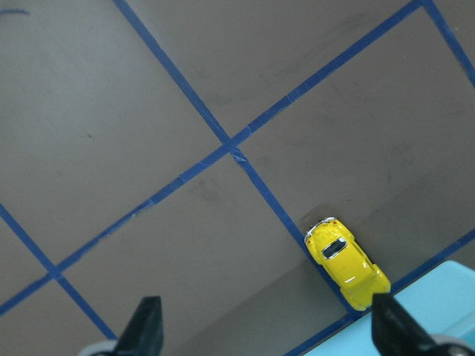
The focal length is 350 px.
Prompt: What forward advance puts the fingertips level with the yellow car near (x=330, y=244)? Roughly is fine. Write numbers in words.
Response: eighteen centimetres

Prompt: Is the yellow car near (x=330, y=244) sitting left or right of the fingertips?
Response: right

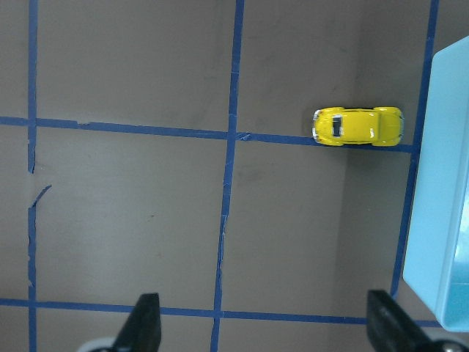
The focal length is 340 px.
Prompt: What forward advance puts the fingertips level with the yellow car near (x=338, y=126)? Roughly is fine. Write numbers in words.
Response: twenty-five centimetres

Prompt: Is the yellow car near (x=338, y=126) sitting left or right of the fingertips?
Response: right

